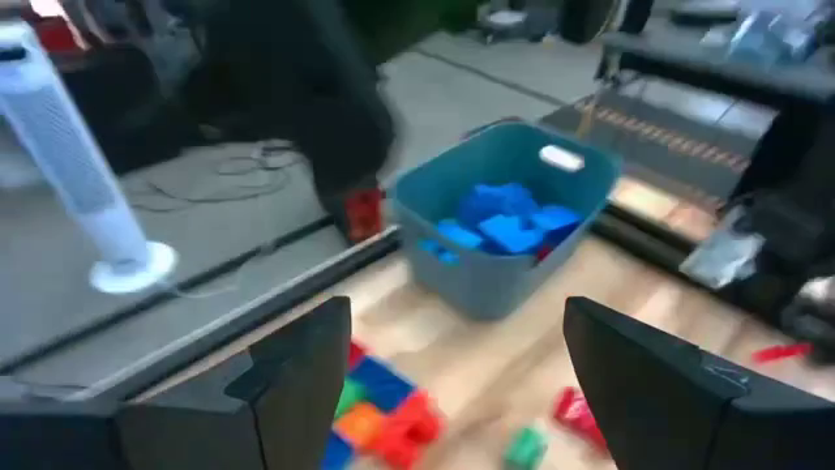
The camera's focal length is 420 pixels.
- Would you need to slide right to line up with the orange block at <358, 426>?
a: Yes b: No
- b: No
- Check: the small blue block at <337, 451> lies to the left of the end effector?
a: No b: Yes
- b: Yes
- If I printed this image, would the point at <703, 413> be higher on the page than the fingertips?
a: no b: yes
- a: no
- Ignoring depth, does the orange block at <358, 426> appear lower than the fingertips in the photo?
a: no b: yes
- b: yes
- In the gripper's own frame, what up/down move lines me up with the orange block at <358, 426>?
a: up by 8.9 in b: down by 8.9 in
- b: down by 8.9 in
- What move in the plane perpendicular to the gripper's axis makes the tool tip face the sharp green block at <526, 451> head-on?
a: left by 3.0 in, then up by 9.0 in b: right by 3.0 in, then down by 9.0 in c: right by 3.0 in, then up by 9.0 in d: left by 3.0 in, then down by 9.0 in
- b: right by 3.0 in, then down by 9.0 in
